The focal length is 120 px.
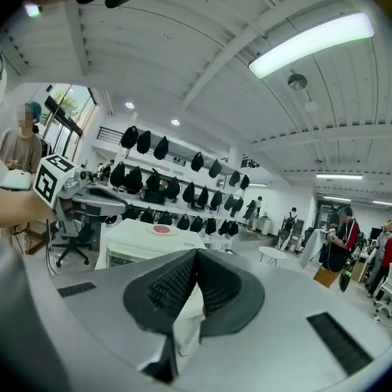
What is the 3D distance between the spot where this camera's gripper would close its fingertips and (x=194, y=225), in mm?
1463

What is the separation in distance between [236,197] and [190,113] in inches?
70.16

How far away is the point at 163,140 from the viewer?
123.2cm

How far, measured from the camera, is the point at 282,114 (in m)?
1.419

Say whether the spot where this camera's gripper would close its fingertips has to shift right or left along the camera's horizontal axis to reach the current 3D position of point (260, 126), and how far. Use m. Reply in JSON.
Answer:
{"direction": "right", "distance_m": 1.306}

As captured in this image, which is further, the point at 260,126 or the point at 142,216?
the point at 260,126

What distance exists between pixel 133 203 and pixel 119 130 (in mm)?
7710

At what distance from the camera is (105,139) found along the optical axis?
5866mm

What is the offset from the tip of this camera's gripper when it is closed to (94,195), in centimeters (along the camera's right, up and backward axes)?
(-20.4, 5.1, -8.7)

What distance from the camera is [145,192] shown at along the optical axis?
1.355m

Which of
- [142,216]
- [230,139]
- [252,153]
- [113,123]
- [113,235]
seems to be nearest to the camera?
[113,235]

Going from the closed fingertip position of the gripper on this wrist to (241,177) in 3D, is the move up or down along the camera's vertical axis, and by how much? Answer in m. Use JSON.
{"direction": "up", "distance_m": 0.374}

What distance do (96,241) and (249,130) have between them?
3.518 metres

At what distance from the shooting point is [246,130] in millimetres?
2245

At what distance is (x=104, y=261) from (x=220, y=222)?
5.650 ft

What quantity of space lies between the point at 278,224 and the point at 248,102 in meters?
4.754

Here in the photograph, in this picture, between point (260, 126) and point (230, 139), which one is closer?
point (260, 126)

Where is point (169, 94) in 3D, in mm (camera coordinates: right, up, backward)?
(-518, 1924, -1752)

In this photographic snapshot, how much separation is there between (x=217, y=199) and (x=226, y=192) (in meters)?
0.233

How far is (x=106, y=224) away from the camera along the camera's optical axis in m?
1.105

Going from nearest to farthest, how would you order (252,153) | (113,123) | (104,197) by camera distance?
(104,197) → (252,153) → (113,123)

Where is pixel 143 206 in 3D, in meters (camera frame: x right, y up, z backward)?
(-0.603, -0.120, -1.270)

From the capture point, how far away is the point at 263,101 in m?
1.330

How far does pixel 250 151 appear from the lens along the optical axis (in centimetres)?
268.3

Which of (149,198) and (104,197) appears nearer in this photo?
(104,197)

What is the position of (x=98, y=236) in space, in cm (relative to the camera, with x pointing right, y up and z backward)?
(-143.4, -59.8, -139.0)

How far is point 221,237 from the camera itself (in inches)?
72.97
